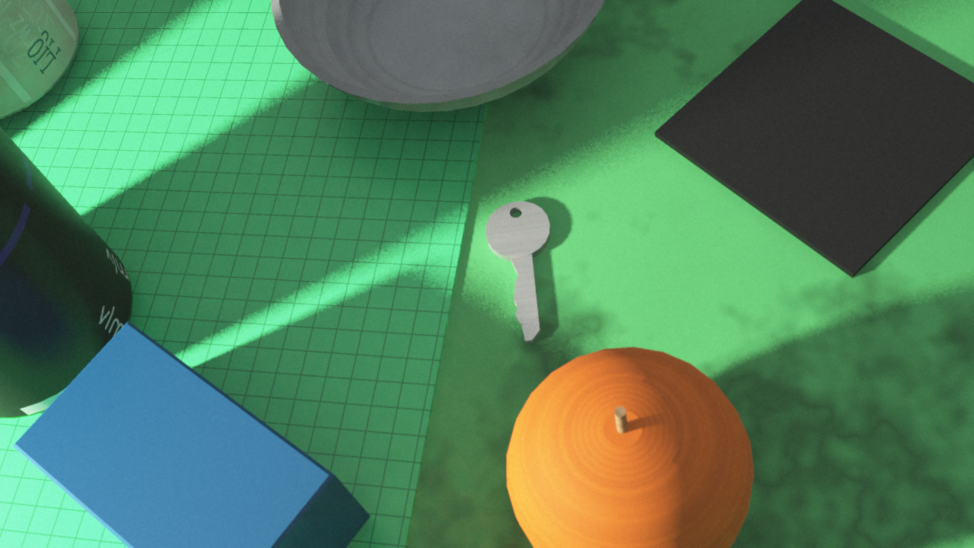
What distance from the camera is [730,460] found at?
250 mm

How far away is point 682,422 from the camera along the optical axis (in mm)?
247

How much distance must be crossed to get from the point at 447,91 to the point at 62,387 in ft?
0.508

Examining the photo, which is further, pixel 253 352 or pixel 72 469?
pixel 253 352

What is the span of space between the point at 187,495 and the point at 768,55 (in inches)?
8.95

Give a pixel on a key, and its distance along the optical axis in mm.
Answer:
(521, 251), 336 mm

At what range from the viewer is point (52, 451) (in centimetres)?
28.7

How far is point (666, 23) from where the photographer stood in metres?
0.374

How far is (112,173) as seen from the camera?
380 mm

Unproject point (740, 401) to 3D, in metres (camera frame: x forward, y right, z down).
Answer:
(0.304, 0.071, 0.036)

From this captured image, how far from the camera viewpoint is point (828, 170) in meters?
0.333

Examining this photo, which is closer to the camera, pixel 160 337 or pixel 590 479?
pixel 590 479

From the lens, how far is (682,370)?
261mm

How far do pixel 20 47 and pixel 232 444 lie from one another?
0.612 ft

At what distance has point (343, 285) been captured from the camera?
1.121 ft

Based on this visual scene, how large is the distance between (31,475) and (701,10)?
0.265m

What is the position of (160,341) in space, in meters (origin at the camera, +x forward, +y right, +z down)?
(0.343, -0.103, 0.021)

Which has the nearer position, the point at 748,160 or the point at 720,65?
the point at 748,160
